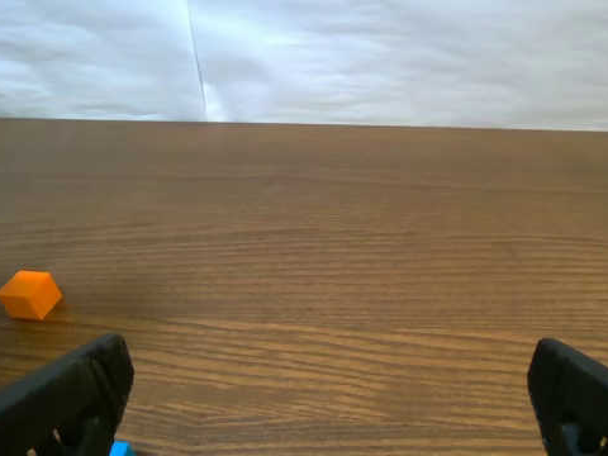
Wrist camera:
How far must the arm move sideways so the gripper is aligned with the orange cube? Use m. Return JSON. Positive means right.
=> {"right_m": -0.23}
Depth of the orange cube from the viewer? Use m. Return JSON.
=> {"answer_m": 0.31}
